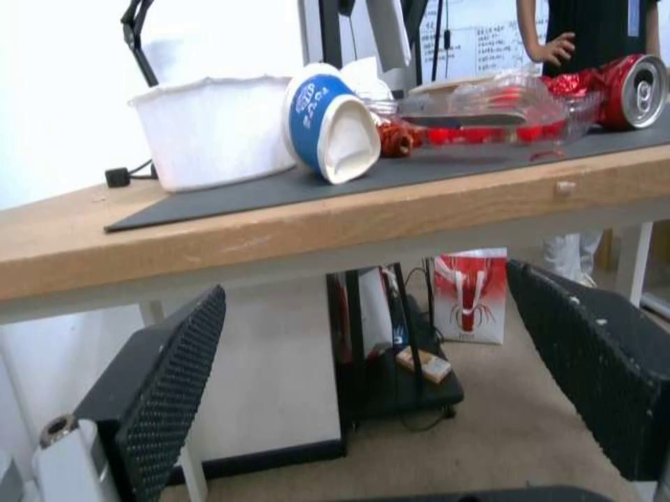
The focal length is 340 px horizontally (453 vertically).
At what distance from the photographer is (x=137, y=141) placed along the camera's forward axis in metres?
0.828

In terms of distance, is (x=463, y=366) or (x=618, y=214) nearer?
(x=618, y=214)

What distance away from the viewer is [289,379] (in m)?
0.997

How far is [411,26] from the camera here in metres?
1.289

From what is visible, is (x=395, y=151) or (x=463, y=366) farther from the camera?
(x=463, y=366)

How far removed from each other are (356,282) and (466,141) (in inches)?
28.52

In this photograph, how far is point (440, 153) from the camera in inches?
15.25

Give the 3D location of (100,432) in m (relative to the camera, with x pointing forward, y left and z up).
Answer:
(0.066, 0.046, -0.025)

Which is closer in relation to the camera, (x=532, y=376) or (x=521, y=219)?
(x=521, y=219)

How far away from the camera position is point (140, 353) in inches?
3.25

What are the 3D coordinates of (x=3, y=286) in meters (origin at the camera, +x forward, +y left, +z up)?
(0.231, 0.228, -0.014)

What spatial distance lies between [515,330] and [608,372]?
1636 millimetres

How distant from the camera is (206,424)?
1016 millimetres

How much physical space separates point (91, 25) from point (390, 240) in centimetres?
88.6

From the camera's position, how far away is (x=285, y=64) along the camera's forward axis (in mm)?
767

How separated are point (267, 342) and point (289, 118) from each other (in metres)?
0.692

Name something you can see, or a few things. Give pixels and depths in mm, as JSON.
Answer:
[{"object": "small red-print bag", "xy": [471, 295], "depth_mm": 1406}]

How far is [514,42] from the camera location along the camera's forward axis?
245.9 centimetres
